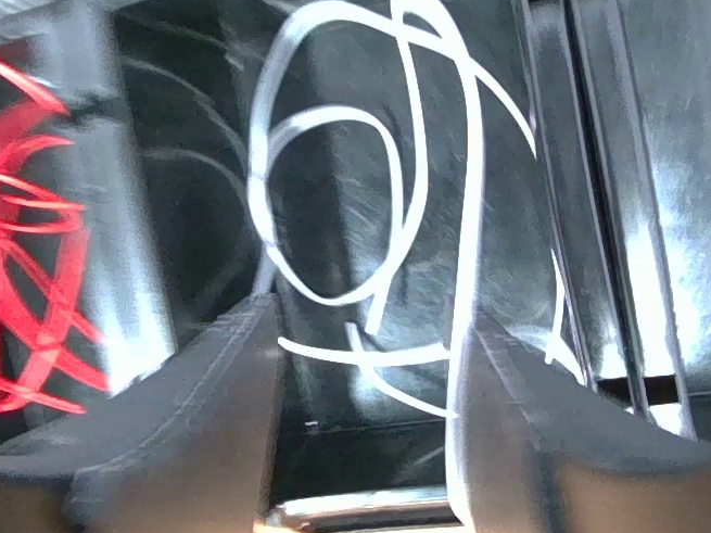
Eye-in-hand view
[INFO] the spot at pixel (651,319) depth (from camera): 152 mm
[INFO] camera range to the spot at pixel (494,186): 233 mm
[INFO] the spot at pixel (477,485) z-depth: 124 mm
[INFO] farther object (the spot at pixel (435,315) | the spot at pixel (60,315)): the spot at pixel (60,315)
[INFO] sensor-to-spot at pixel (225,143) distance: 246 mm
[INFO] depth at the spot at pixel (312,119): 246 mm
